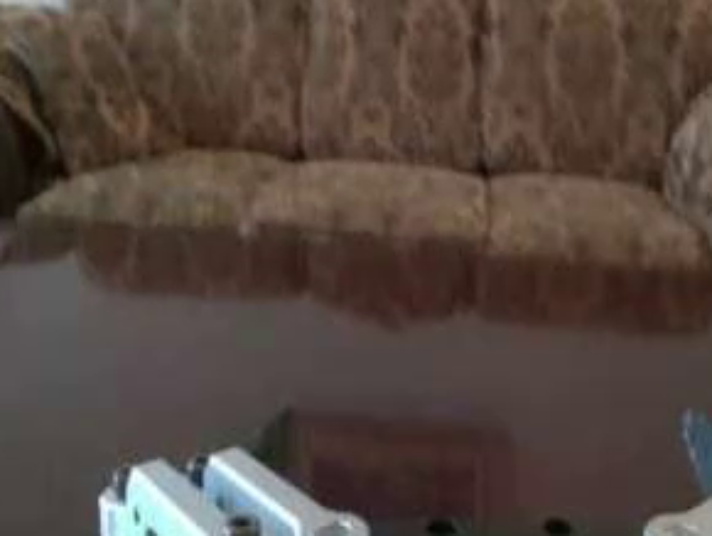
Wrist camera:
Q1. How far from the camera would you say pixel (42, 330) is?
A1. around 113 cm

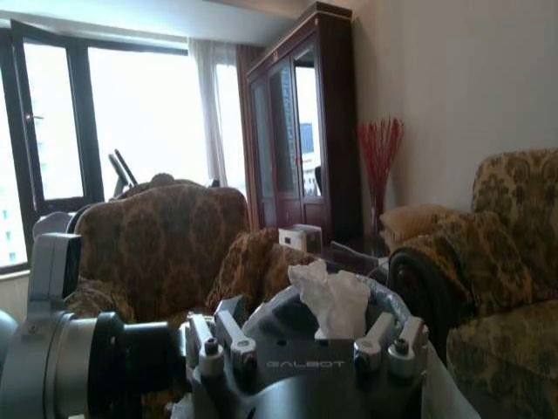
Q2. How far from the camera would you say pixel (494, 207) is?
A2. around 156 cm

